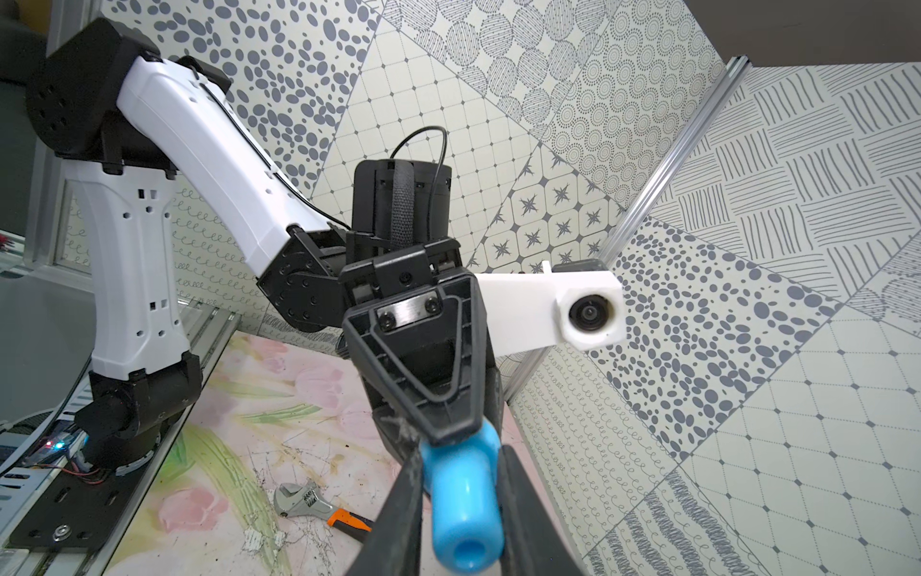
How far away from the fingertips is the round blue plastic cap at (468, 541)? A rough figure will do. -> approximately 2 cm
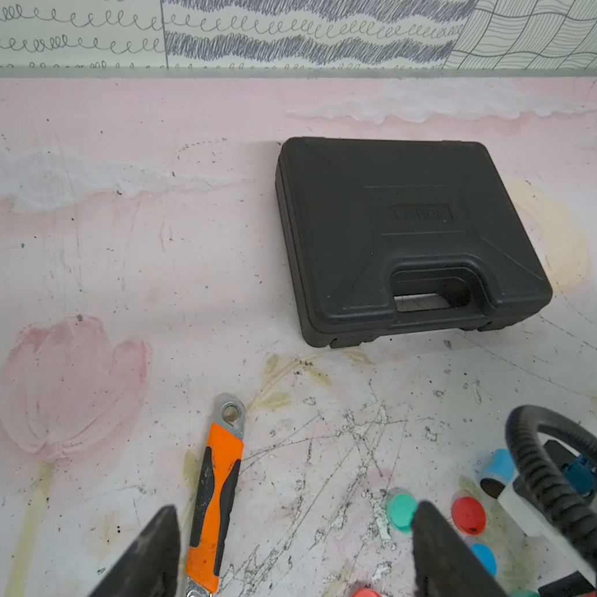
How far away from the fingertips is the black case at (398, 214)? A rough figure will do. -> approximately 30 cm
